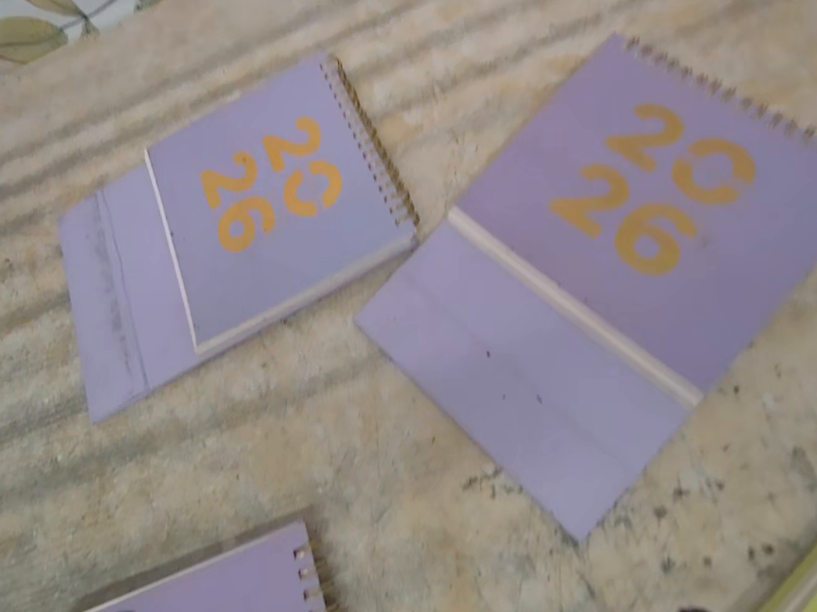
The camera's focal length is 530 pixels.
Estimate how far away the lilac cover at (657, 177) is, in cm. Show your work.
Real size: about 15.1 cm
Edge pixels: (553, 98), (796, 284)
Apparent size = sqrt((796 - 553)^2 + (284 - 98)^2) = 306 px
Distance = focal length * real size / apparent size = 530 * 15.1 / 306 = 26.2 cm
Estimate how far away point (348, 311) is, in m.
0.29
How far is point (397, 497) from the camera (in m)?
0.25
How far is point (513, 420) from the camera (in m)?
0.25
